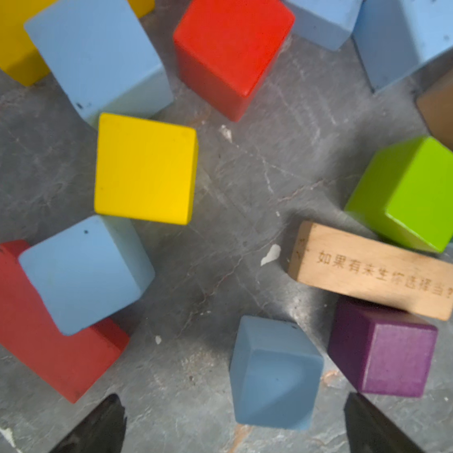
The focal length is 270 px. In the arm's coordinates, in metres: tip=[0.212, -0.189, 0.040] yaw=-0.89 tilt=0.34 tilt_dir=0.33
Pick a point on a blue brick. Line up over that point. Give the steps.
Blue brick: at (404, 32)
Where the gripper would land: (228, 367)
Gap right in the picture ≈ 0.062 m
Gap up in the picture ≈ 0.117 m
Picture right, in the arm's axes = (cos(yaw), sin(yaw)) = (cos(-0.89), sin(-0.89)) = (0.629, -0.777)
Picture up, in the arm's axes = (-sin(yaw), cos(yaw)) = (0.777, 0.629)
Move = gap right × picture right + gap up × picture up = 0.062 × (0.629, -0.777) + 0.117 × (0.777, 0.629) = (0.130, 0.025) m
New position = tip + move = (0.212, -0.189) + (0.130, 0.025) = (0.342, -0.164) m
Distance to move = √(0.130² + 0.025²) = 0.132 m
Lined up to begin with (within 0.02 m)? 0.132 ≥ 0.02, so no
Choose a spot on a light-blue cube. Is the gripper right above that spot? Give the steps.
Light-blue cube: at (277, 359)
Where the gripper would land: (228, 367)
Gap right in the picture ≈ 0.017 m
Gap up in the picture ≈ 0.010 m
Picture right, in the arm's axes = (cos(yaw), sin(yaw)) = (cos(-0.89), sin(-0.89)) = (0.629, -0.777)
Picture up, in the arm's axes = (-sin(yaw), cos(yaw)) = (0.777, 0.629)
Move = gap right × picture right + gap up × picture up = 0.017 × (0.629, -0.777) + 0.010 × (0.777, 0.629) = (0.018, -0.007) m
New position = tip + move = (0.212, -0.189) + (0.018, -0.007) = (0.230, -0.196) m
Distance to move = √(0.018² + (-0.007)²) = 0.019 m
Lined up (within 0.02 m)? 0.019 < 0.02, so yes
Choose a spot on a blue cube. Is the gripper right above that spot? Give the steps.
Blue cube: at (88, 36)
Where the gripper would land: (228, 367)
Gap right in the picture ≈ -0.042 m
Gap up in the picture ≈ 0.110 m
Picture right, in the arm's axes = (cos(yaw), sin(yaw)) = (cos(-0.89), sin(-0.89)) = (0.629, -0.777)
Picture up, in the arm's axes = (-sin(yaw), cos(yaw)) = (0.777, 0.629)
Move = gap right × picture right + gap up × picture up = -0.042 × (0.629, -0.777) + 0.110 × (0.777, 0.629) = (0.059, 0.102) m
New position = tip + move = (0.212, -0.189) + (0.059, 0.102) = (0.271, -0.087) m
Distance to move = √(0.059² + 0.102²) = 0.118 m
Lined up (within 0.02 m)? 0.118 ≥ 0.02, so no
